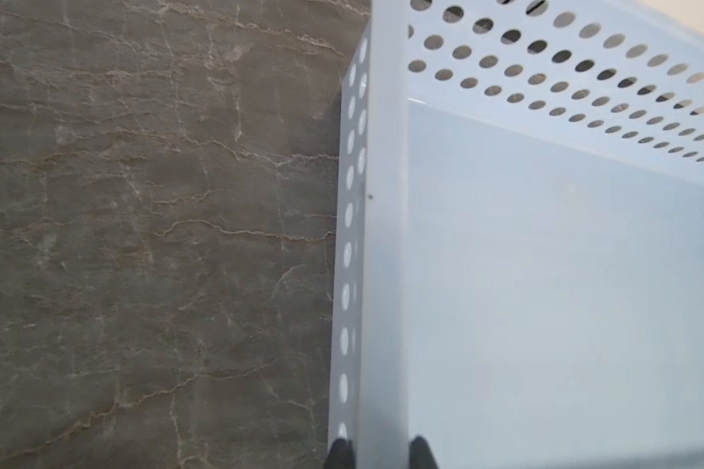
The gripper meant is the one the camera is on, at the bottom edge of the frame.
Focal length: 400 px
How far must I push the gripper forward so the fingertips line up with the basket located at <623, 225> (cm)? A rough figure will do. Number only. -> 16
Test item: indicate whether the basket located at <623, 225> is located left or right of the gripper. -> right
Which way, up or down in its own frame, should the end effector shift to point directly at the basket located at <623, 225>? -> down
